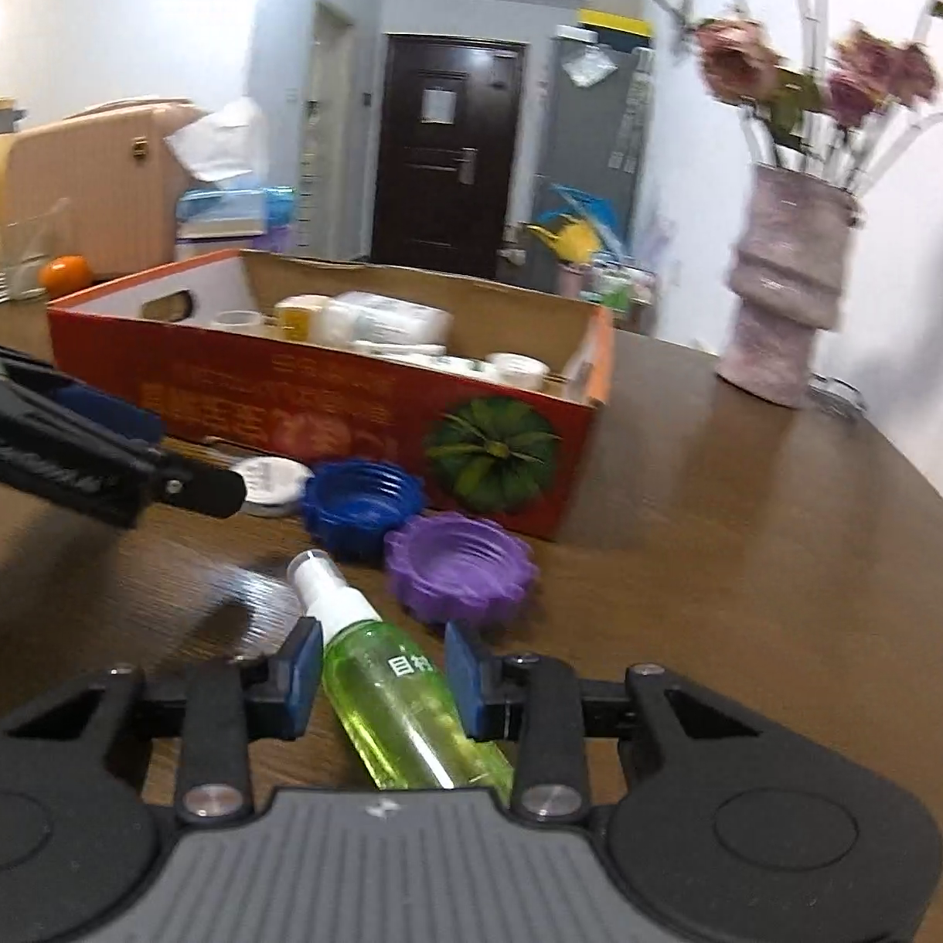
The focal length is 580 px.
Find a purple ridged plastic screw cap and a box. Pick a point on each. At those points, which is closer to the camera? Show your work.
Purple ridged plastic screw cap: pixel (454, 567), depth ≈ 20.9 cm
Box: pixel (497, 452), depth ≈ 24.3 cm
Depths: 20.9 < 24.3
Answer: purple ridged plastic screw cap
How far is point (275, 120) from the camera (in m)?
2.662
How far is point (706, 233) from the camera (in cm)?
133.8
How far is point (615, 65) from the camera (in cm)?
213.0
